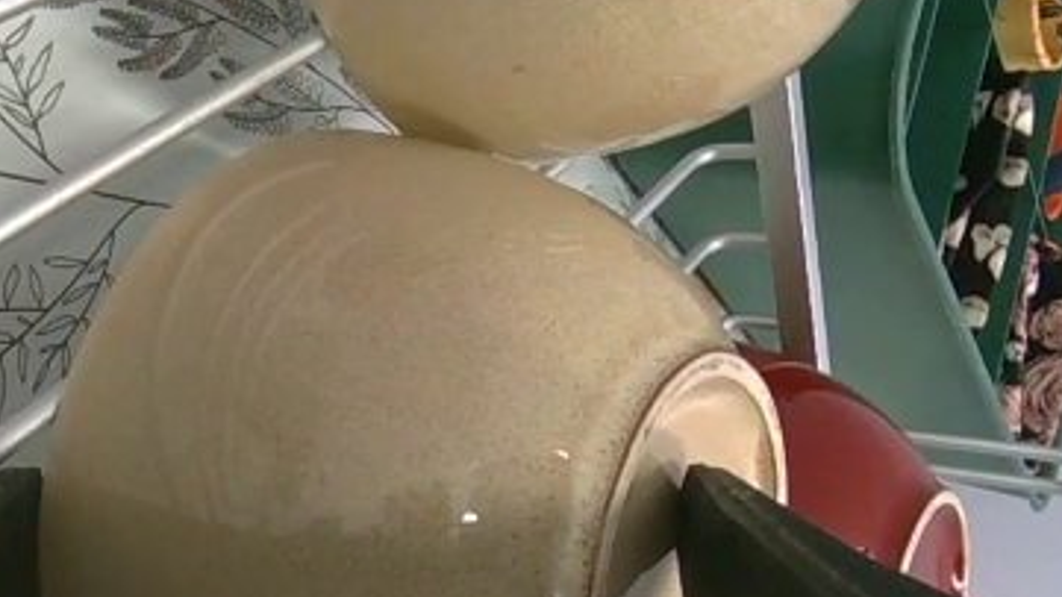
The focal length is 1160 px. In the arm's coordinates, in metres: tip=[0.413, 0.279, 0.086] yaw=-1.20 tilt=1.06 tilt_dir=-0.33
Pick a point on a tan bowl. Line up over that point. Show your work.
Tan bowl: at (392, 401)
Spot straight below the gripper: (361, 496)
Error right in the image ≈ -0.014 m (as if seen from straight overhead; perspective puts the point's pixel right of the landing spot)
Error up in the image ≈ 0.016 m
Image right, in the arm's axes = (cos(yaw), sin(yaw)) = (cos(-1.20), sin(-1.20)) = (0.362, -0.932)
Image up, in the arm's axes = (-sin(yaw), cos(yaw)) = (0.932, 0.362)
Move = error right × image right + error up × image up = -0.014 × (0.362, -0.932) + 0.016 × (0.932, 0.362) = (0.010, 0.019) m
New position = tip + move = (0.413, 0.279) + (0.010, 0.019) = (0.423, 0.298) m
Distance to move = √(0.010² + 0.019²) = 0.021 m
Lined up before moving (within 0.02 m)? 0.021 ≥ 0.02, so no
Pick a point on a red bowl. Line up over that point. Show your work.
Red bowl: at (863, 483)
Spot straight below the gripper: (361, 496)
Error right in the image ≈ 0.113 m
Error up in the image ≈ -0.016 m
Image right, in the arm's axes = (cos(yaw), sin(yaw)) = (cos(-1.20), sin(-1.20)) = (0.362, -0.932)
Image up, in the arm's axes = (-sin(yaw), cos(yaw)) = (0.932, 0.362)
Move = error right × image right + error up × image up = 0.113 × (0.362, -0.932) + (-0.016) × (0.932, 0.362) = (0.026, -0.111) m
New position = tip + move = (0.413, 0.279) + (0.026, -0.111) = (0.439, 0.168) m
Distance to move = √(0.026² + (-0.111)²) = 0.114 m
Lined up before moving (within 0.02 m)? 0.114 ≥ 0.02, so no
